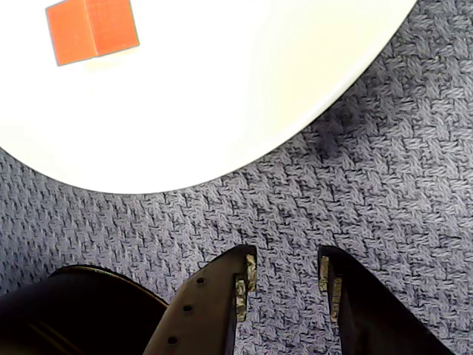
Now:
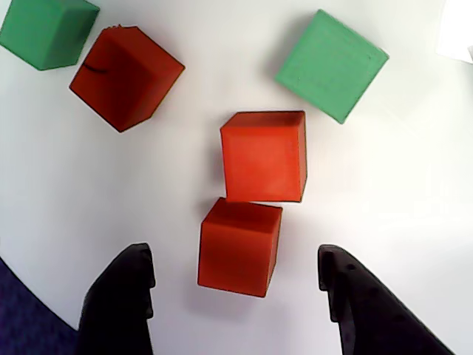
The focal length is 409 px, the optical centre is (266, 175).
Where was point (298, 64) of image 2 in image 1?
out of view
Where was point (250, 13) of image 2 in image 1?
out of view
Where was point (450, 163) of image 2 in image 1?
out of view
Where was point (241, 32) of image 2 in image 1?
out of view
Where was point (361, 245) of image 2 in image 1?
out of view
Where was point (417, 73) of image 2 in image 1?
out of view
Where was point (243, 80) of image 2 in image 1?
out of view
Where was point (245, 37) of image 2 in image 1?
out of view
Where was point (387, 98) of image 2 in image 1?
out of view
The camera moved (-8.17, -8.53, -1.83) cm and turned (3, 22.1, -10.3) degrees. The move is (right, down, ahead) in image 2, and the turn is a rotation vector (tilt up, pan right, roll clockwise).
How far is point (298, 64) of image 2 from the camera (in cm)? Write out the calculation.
Same point in image 1: out of view, so can't triangulate
Estimated depth: about 10.1 cm
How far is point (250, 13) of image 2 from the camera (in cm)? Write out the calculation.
Same point in image 1: out of view, so can't triangulate
Estimated depth: about 11.6 cm
